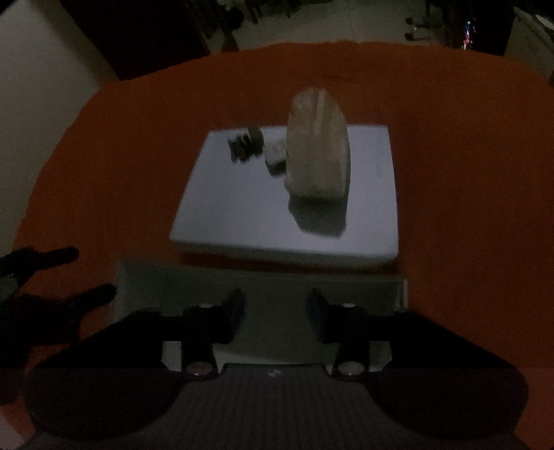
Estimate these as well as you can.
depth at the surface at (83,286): 45.3 centimeters
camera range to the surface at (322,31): 149.9 centimeters
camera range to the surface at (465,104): 41.9 centimeters
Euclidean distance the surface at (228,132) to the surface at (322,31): 175.2 centimeters
